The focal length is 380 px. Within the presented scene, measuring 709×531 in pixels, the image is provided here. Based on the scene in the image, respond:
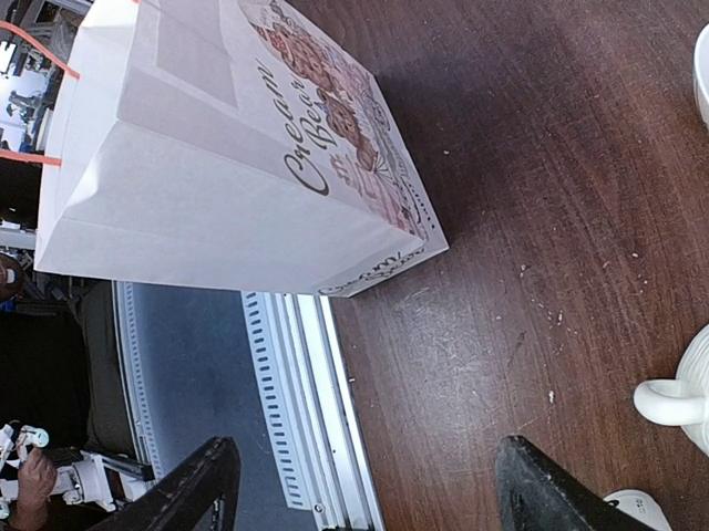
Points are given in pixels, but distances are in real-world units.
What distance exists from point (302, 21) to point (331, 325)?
281 mm

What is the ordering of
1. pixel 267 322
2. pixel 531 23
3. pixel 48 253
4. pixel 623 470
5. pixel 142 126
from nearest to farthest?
pixel 142 126, pixel 48 253, pixel 623 470, pixel 531 23, pixel 267 322

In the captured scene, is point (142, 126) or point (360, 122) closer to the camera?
point (142, 126)

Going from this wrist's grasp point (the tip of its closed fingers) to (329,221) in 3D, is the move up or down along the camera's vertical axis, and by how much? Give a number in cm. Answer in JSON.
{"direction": "up", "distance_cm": 7.5}

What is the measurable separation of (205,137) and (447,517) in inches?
13.71

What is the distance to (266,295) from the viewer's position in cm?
41.8

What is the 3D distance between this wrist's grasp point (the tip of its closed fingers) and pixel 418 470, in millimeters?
257

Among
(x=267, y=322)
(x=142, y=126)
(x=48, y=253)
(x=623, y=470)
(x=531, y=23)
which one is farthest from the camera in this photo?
(x=267, y=322)

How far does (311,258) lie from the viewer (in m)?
0.22

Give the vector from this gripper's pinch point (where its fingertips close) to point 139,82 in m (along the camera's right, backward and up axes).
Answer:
(-0.070, 0.000, 0.110)

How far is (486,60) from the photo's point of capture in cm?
30.1

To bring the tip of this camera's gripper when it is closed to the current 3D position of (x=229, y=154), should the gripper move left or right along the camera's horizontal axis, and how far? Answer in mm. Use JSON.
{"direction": "left", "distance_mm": 46}

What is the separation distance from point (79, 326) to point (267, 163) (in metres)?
0.97

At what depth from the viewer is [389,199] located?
23.3 centimetres

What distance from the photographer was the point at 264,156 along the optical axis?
137 millimetres

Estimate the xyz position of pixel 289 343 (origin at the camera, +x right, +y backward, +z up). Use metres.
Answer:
(-0.076, -0.393, -0.087)

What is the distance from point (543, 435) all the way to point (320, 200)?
0.805 feet

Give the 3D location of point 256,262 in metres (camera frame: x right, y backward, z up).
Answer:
(-0.057, -0.201, 0.000)

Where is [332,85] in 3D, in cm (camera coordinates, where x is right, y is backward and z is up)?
(-1.9, -23.8, 12.1)

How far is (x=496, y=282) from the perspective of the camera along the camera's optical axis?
11.26 inches

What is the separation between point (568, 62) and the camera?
25.9 centimetres

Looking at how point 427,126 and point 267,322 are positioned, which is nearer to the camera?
point 427,126

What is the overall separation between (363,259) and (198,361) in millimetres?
354

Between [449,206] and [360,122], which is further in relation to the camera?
[449,206]

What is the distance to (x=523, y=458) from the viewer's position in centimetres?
7.8

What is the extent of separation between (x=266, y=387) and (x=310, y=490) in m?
0.13

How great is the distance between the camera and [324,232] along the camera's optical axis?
19.8cm
